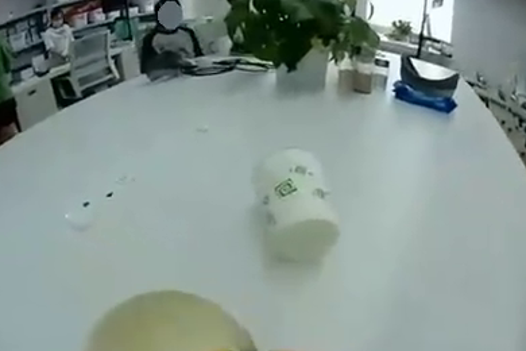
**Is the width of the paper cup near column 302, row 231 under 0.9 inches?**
no

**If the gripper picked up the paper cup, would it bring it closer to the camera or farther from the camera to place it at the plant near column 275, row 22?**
farther

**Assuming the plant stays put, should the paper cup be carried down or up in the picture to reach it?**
up

